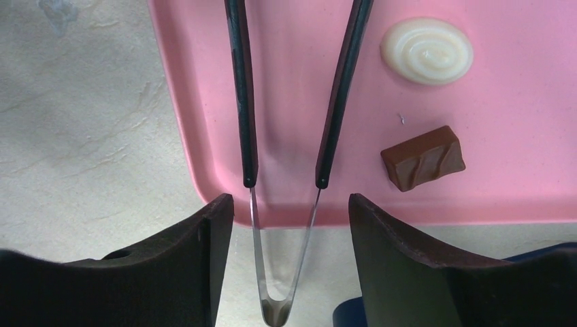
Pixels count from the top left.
If the robot collected items in top-down order as shown in the photo, which of the brown bar or the cream swirl would be collected later?
the brown bar
Would you need to add to the cream swirl's x-coordinate to reach the centre's x?
no
